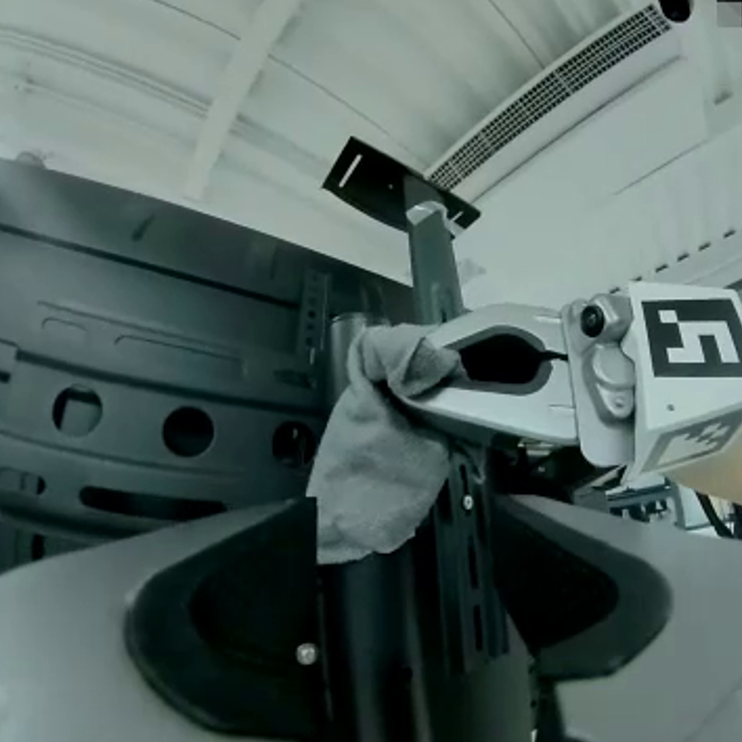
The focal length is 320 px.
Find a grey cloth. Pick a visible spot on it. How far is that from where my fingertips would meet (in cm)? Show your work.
Where the fingertips would meet: pixel (428, 492), depth ≈ 11.0 cm
Grey cloth: pixel (380, 468), depth ≈ 16.4 cm
Ahead = object depth - fingertip depth = 16.4 - 11.0 = 5.4 cm
Right of the fingertips ≈ -2.2 cm
Down from the fingertips ≈ 1.2 cm
Total distance = √(ahead² + right² + down²) = √(5.4² + (-2.2)² + 1.2²) = 6.0 cm
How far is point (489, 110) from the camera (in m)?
1.264
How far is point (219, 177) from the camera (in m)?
1.418
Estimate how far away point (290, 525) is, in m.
0.100
